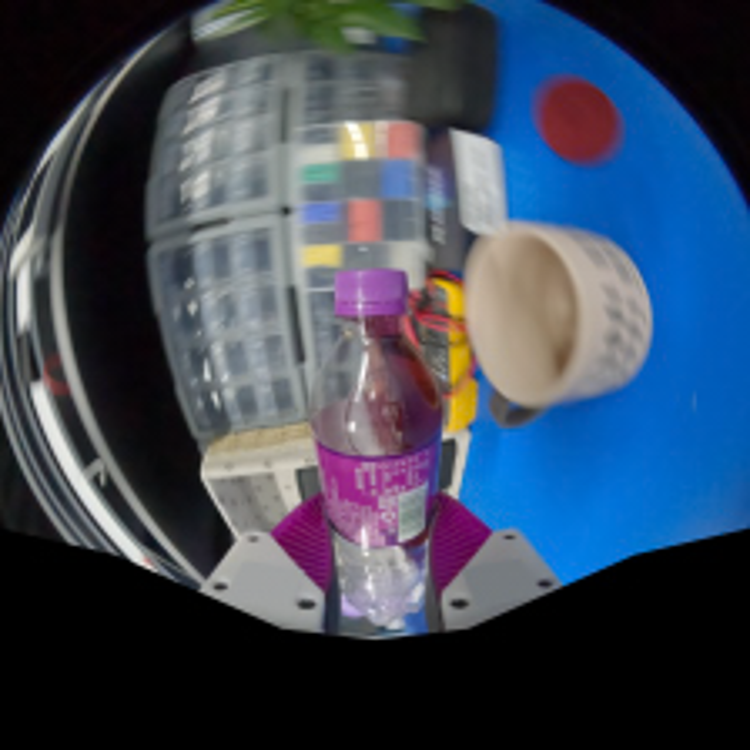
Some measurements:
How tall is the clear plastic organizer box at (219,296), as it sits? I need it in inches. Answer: As it sits, the clear plastic organizer box at (219,296) is 14.3 inches tall.
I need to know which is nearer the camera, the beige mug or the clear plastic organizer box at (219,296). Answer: Of the beige mug and the clear plastic organizer box at (219,296), the one in front from the camera's view is the beige mug.
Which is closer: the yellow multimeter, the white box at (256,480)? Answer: Of the white box at (256,480) and the yellow multimeter, the one nearer the lens is the yellow multimeter.
